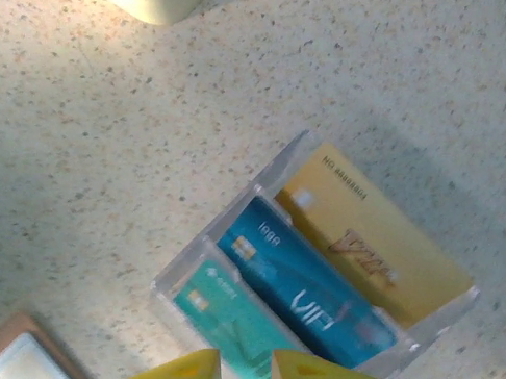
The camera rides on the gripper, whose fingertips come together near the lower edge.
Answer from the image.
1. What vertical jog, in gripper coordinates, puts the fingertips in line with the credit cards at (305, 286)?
Move the gripper 3.7 cm down.
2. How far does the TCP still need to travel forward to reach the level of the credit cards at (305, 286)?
About 8.4 cm along the axis.
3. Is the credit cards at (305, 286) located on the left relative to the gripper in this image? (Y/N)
N
